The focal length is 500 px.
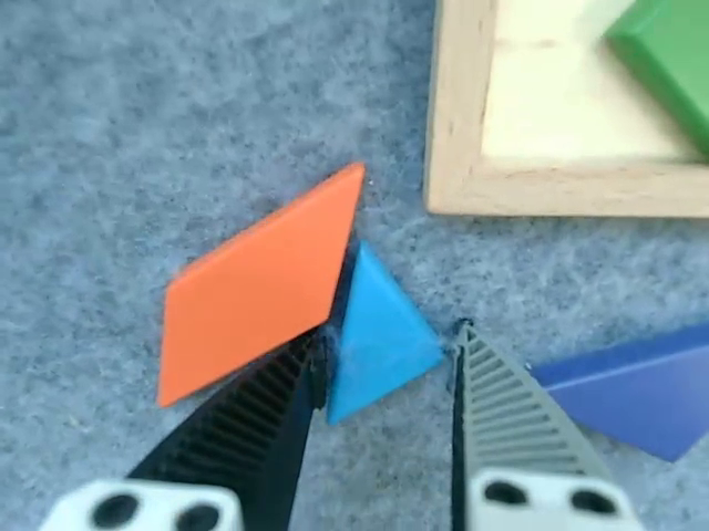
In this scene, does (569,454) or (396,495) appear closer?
(569,454)

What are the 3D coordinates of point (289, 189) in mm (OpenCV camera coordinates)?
(-14, -16, 106)

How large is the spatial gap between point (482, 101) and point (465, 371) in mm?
54

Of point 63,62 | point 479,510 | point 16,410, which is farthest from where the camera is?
point 16,410

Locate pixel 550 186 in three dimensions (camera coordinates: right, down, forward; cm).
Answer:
(3.9, -1.6, 10.0)

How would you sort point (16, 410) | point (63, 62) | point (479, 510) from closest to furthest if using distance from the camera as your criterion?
point (479, 510)
point (63, 62)
point (16, 410)

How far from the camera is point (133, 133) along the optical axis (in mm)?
102

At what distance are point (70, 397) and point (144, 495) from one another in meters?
0.072

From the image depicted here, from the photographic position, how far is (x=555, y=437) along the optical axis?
0.285 ft

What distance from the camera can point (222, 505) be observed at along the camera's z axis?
0.234 ft

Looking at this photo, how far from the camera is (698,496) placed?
0.142 m

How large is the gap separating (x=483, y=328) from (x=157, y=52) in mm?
92

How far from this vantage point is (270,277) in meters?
0.106

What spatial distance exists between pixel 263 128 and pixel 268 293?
3.4 cm

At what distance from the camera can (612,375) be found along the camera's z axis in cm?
11.4

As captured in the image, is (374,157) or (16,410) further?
(16,410)

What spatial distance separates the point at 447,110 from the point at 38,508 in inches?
6.34

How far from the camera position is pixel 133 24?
9.4 centimetres

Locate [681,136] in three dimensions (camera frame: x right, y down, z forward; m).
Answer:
(0.064, -0.026, 0.098)

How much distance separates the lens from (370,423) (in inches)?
5.24

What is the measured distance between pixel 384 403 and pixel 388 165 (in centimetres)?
6.2

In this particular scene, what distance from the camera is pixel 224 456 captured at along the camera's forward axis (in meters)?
0.086

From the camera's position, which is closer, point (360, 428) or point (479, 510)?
point (479, 510)
